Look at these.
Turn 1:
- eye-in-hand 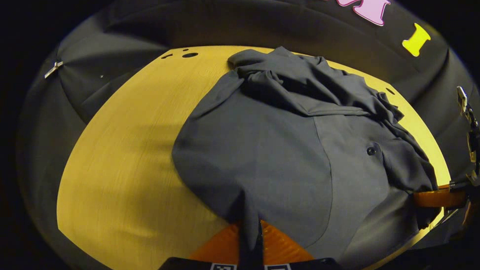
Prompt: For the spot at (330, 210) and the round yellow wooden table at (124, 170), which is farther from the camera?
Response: the round yellow wooden table at (124, 170)

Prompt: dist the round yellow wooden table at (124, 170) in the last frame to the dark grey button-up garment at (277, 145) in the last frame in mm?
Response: approximately 216 mm

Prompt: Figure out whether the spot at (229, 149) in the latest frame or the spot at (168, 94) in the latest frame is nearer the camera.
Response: the spot at (229, 149) in the latest frame

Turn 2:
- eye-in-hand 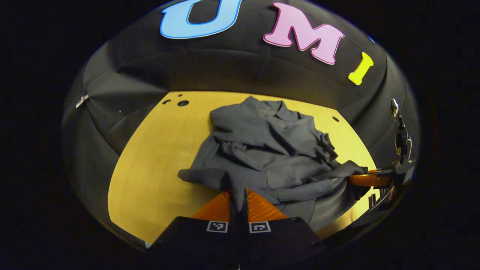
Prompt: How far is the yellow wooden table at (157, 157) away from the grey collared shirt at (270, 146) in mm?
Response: approximately 315 mm

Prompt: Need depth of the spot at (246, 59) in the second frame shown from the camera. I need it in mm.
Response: approximately 379 mm

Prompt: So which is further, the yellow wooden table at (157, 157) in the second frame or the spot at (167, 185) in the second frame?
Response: the yellow wooden table at (157, 157) in the second frame

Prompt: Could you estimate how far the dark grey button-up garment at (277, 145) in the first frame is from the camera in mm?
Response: approximately 204 mm

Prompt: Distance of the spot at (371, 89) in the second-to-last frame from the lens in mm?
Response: approximately 282 mm

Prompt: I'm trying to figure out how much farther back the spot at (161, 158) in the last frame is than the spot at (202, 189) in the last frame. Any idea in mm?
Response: approximately 41 mm

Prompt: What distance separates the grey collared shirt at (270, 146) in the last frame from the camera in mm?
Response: approximately 300 mm

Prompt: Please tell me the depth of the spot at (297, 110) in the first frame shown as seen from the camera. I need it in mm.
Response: approximately 246 mm

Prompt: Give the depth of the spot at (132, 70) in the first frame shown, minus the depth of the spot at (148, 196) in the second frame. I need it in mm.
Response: 311 mm

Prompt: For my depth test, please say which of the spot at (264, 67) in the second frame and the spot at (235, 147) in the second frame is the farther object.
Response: the spot at (264, 67) in the second frame

